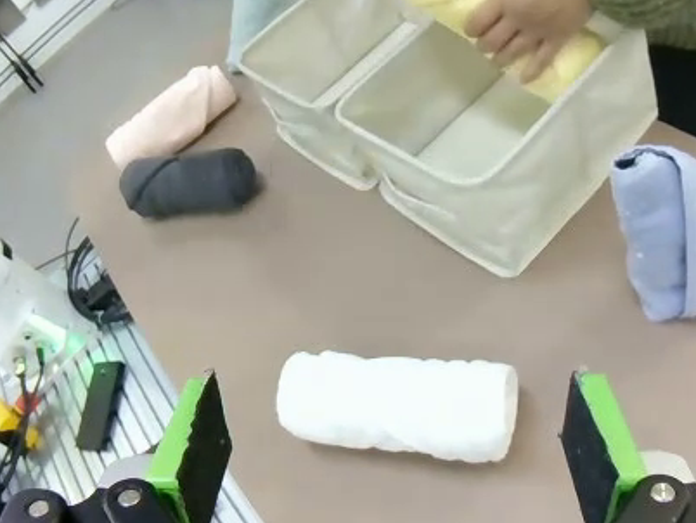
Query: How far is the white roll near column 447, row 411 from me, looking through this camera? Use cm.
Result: ~47.4 cm
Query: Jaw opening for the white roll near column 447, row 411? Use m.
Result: ~0.080 m
